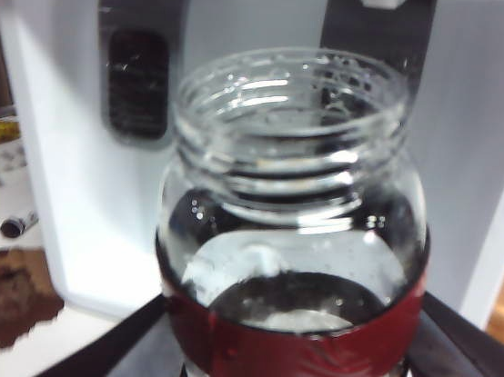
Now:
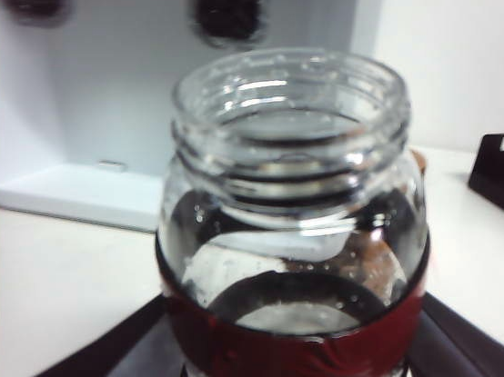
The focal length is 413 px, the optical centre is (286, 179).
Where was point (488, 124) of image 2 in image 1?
out of view
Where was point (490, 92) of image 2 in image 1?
out of view
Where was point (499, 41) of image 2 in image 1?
out of view
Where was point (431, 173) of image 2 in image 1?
out of view
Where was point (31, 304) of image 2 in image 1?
out of view
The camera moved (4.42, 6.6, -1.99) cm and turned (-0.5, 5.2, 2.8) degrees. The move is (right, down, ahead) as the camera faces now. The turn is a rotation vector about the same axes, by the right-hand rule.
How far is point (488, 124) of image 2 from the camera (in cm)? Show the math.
In image 1: out of view, so can't triangulate
Depth by eye ~ 45.5 cm
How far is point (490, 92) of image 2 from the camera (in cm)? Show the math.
In image 1: out of view, so can't triangulate
Depth by eye ~ 44.0 cm
